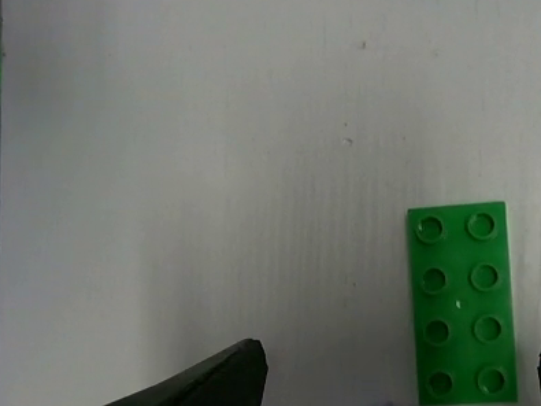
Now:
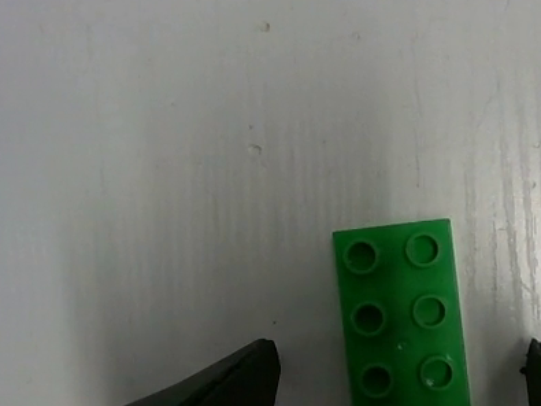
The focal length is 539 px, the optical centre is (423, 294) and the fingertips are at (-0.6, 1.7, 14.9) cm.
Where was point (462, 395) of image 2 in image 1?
[508, 349]
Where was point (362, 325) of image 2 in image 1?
[428, 285]
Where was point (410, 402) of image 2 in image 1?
[464, 352]
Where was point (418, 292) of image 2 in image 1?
[476, 261]
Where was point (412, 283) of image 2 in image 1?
[472, 252]
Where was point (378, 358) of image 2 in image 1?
[439, 314]
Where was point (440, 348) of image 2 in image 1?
[492, 307]
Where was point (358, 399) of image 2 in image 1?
[421, 346]
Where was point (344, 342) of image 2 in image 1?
[412, 298]
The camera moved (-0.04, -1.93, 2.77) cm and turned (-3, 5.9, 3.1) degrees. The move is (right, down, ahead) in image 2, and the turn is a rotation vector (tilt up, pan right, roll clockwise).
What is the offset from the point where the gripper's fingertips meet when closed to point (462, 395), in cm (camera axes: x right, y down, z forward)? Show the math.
Same point in image 1: (508, 349)
Lens distortion: small
With the camera's turn undone = (508, 349) rotated by (3, -5.9, -3.1) degrees = (454, 317)
Parallax in y = 317 - 395 = -78 px
Pixels from centre = 317 - 294 = 23 px
Depth = (focal length * move down - pixels from centre * move ahead) / parallax = (539 * (-1.93) - 23 * 2.77) / (-78) = (-1040.27 - 63.71) / (-78) = -1103.98 / (-78) = 14.2 cm
Right of the camera = (x - centre x) * depth / focal length = (462 - 423) * 14.2 / 539 = 1.0 cm
Down from the camera = (y - centre y) * depth / focal length = (395 - 294) * 14.2 / 539 = 2.7 cm
From the fingertips = (right, down, depth) - fingertips = (1.0, 2.7, 14.2) - (-0.6, 1.7, 14.9) = (1.6, 1.0, -0.7) cm
Is that point where the fingertips would close? yes
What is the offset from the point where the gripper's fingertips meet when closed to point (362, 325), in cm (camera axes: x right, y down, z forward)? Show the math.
Same point in image 1: (428, 285)
Lens distortion: small
With the camera's turn undone = (428, 285) rotated by (3, -5.9, -3.1) degrees = (371, 258)
Parallax in y = 258 - 325 = -67 px
Pixels from centre = 258 - 294 = -36 px
Depth = (focal length * move down - pixels from centre * move ahead) / parallax = (539 * (-1.93) - (-36) * 2.77) / (-67) = (-1040.27 - (-99.72)) / (-67) = -940.55 / (-67) = 14.0 cm
Right of the camera = (x - centre x) * depth / focal length = (362 - 423) * 14.0 / 539 = -1.6 cm
Down from the camera = (y - centre y) * depth / focal length = (325 - 294) * 14.0 / 539 = 0.8 cm
From the fingertips = (right, down, depth) - fingertips = (-1.6, 0.8, 14.0) - (-0.6, 1.7, 14.9) = (-1.0, -0.9, -0.9) cm
Is that point where the fingertips would close? maybe
